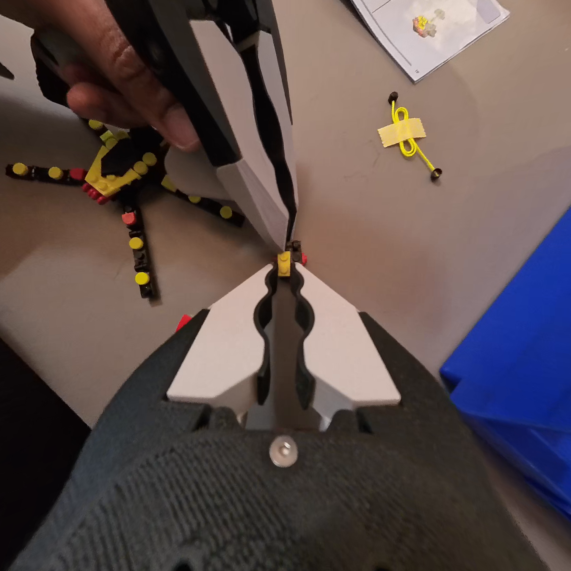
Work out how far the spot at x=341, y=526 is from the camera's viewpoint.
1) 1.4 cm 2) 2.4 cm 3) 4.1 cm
3
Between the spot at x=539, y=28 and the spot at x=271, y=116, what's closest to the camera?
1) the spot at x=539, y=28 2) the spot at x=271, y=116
2
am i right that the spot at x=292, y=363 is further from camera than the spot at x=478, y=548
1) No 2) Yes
2
